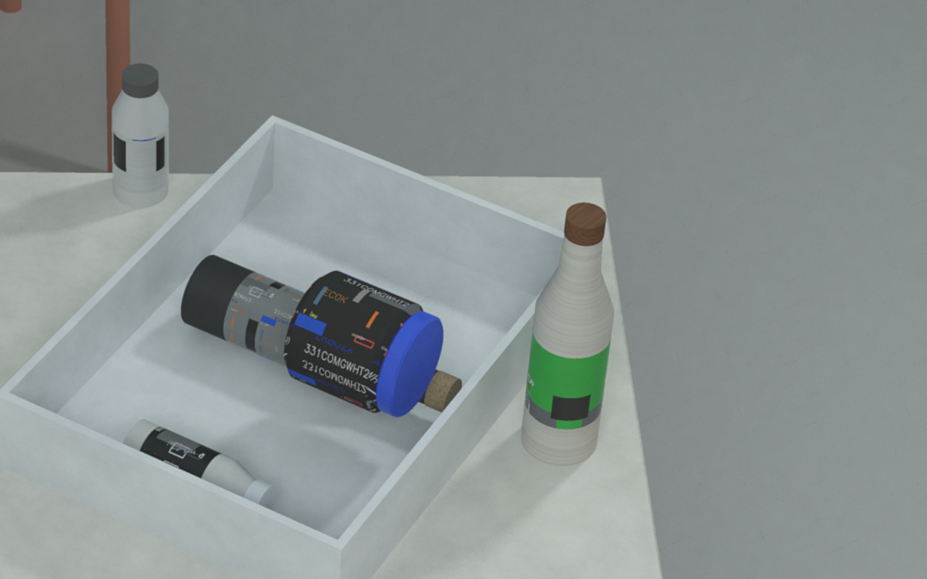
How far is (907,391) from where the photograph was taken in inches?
139.46

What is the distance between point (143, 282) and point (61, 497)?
20.8 cm

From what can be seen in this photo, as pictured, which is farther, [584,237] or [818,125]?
[818,125]

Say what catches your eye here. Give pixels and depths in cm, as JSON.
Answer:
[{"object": "jar", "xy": [363, 344], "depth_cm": 230.9}]

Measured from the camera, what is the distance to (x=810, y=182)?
12.515ft

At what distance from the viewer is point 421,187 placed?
2539 mm

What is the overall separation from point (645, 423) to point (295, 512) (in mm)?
1178

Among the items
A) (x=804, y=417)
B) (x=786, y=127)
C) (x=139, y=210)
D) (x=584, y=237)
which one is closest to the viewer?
(x=584, y=237)

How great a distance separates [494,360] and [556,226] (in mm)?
268

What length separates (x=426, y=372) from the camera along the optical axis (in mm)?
2360

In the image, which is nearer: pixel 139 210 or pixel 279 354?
pixel 279 354

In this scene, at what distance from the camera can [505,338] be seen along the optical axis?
7.873 ft

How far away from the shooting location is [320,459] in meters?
2.389

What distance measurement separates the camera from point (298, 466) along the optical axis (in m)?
2.382

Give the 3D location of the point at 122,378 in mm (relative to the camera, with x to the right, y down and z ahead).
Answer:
(-269, 71, 2441)

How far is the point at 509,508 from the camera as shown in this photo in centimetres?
236.7

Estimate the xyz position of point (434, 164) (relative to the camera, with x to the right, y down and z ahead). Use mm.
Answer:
(-35, -153, 3791)

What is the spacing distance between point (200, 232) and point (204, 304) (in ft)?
0.320
